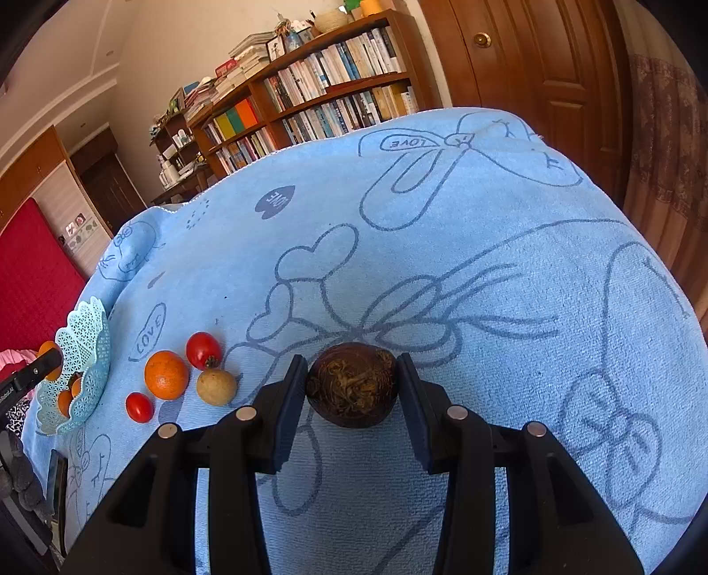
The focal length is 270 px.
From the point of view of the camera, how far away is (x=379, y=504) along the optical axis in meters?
0.092

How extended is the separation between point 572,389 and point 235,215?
42.4 cm

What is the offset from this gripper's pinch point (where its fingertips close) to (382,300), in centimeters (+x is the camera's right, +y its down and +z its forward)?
(1.8, -3.1, 4.2)

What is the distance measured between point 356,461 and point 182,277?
11.85 inches

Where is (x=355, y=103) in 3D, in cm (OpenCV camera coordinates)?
(1.4, -82.1, 98.7)

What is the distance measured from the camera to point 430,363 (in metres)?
0.132

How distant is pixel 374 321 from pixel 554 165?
0.247 metres

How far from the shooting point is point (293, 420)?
3.53 inches

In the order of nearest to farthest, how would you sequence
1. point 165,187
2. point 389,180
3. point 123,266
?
point 389,180 → point 123,266 → point 165,187

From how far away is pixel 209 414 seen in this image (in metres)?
0.153

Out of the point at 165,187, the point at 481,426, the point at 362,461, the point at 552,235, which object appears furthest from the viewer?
the point at 165,187

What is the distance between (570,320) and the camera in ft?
0.372

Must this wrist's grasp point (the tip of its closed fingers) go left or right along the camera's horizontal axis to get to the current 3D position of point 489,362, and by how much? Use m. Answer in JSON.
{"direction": "right", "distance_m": 0.068}

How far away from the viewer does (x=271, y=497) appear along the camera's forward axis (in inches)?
4.17

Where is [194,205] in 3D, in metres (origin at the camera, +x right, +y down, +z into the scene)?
(-0.323, -0.176, 0.473)

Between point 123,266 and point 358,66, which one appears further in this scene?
point 358,66

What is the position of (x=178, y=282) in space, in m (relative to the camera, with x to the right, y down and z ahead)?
(-0.218, -0.011, 0.293)

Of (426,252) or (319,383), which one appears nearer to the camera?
(319,383)

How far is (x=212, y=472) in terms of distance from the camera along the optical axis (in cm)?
5.0

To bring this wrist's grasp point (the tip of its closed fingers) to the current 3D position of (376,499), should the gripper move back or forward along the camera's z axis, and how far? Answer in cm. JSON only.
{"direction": "back", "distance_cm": 3.5}

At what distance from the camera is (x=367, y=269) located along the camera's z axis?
0.194 meters

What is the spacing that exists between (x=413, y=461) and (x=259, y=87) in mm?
1567

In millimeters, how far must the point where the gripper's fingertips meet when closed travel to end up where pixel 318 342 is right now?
42

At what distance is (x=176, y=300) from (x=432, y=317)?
10.80 inches

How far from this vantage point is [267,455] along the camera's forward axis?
2.47 inches

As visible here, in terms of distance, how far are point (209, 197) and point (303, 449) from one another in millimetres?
493
